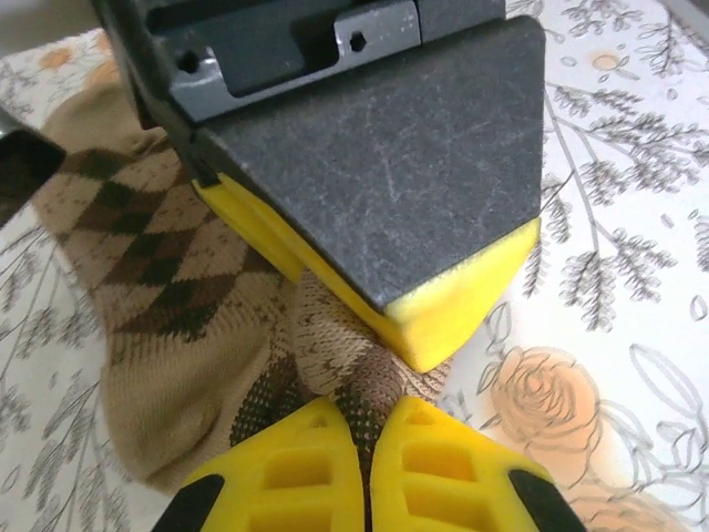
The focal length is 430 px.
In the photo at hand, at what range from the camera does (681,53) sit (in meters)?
0.17

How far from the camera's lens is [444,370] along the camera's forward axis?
101 millimetres

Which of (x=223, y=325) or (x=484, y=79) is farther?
(x=223, y=325)

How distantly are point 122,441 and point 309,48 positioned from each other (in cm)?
11.7

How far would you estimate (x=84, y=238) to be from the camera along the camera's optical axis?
161 mm

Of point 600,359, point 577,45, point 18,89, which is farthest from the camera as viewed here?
point 18,89

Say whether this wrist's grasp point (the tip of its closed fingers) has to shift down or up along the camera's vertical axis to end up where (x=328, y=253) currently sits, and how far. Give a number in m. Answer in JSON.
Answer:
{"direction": "up", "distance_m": 0.036}

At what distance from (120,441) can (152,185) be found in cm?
9.4

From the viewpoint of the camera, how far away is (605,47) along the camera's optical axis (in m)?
0.17

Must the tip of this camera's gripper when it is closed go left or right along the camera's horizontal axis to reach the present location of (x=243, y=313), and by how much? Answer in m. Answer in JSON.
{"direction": "left", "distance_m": 0.037}

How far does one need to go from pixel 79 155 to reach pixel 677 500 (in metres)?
0.22

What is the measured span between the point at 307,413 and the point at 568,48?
18.1cm

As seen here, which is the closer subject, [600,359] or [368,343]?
[368,343]

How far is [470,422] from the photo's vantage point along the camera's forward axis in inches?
4.42

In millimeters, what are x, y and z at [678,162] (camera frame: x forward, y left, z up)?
(141, -106, 34)

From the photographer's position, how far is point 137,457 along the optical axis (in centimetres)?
11.9

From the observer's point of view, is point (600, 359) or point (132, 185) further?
point (132, 185)

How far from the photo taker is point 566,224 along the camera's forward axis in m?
0.14

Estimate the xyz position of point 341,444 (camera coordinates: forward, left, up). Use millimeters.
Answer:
(72, 3, -30)

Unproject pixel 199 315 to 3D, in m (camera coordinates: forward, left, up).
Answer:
(0.136, 0.050, -0.015)

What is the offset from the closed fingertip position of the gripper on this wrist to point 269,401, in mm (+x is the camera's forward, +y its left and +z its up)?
(0, 21, 5)

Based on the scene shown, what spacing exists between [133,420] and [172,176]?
0.301 ft

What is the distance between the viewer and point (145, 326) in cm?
13.8

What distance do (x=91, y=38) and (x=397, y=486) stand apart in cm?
30.8

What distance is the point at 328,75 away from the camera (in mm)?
61

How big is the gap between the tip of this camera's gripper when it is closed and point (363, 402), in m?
0.01

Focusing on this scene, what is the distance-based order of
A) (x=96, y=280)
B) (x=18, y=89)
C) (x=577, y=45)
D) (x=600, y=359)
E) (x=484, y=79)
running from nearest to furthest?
(x=484, y=79) → (x=600, y=359) → (x=96, y=280) → (x=577, y=45) → (x=18, y=89)
